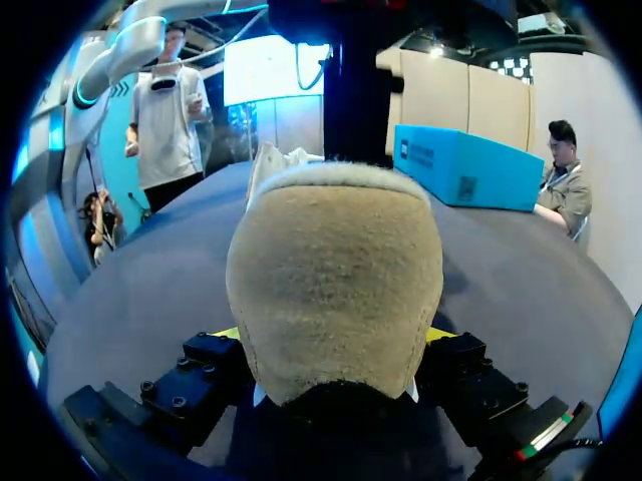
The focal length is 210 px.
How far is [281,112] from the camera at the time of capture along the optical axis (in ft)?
5.640

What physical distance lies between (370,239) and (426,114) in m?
2.429

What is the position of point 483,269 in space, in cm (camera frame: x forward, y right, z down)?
(19.3, 16.5, 2.5)

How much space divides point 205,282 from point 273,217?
18.2cm

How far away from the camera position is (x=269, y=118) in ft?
5.810

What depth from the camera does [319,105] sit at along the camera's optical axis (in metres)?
1.602

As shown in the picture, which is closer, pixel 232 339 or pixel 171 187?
pixel 232 339

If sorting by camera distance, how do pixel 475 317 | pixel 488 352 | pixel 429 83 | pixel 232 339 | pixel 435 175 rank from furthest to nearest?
pixel 429 83 > pixel 435 175 > pixel 475 317 > pixel 488 352 > pixel 232 339

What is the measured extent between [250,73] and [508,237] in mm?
1986

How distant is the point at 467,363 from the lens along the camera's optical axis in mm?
59

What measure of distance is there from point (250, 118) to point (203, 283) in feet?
7.083

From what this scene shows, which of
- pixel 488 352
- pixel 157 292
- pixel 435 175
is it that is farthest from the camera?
pixel 435 175

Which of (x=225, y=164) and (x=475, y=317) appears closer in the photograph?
(x=475, y=317)

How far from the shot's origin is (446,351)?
64mm

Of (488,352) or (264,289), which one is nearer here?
(264,289)

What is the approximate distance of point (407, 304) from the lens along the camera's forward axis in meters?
0.054

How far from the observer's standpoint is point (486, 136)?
1.710m

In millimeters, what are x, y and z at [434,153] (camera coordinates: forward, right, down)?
(364, 202, -188)

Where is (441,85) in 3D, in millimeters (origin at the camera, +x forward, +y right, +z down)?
(1566, 1153, -1738)

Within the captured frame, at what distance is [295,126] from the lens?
177.3 cm

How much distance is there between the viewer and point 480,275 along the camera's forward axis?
0.186 metres

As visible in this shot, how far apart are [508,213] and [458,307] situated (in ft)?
1.102

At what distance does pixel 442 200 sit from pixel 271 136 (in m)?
2.027
